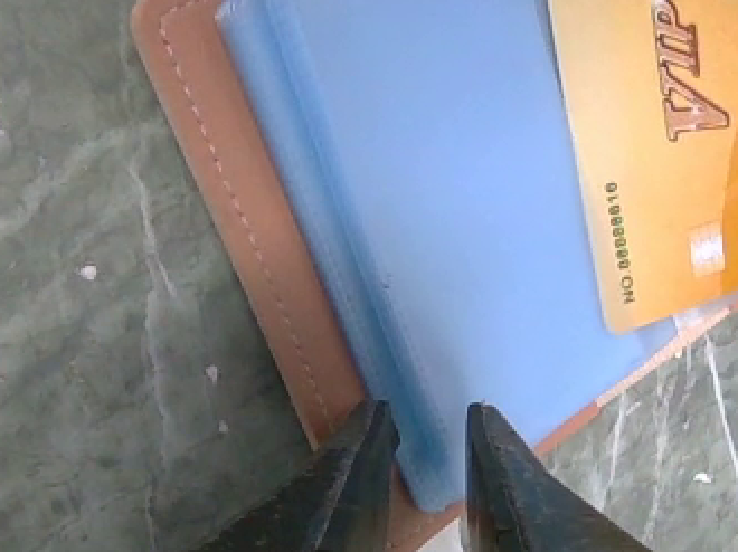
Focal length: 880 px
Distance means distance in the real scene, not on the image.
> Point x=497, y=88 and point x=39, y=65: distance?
7.3 centimetres
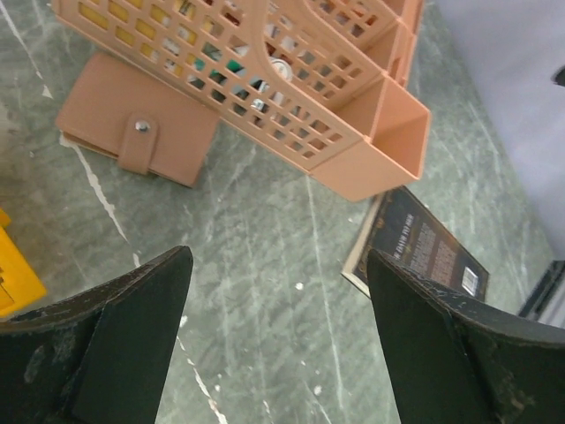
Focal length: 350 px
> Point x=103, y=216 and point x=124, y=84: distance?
10.2 centimetres
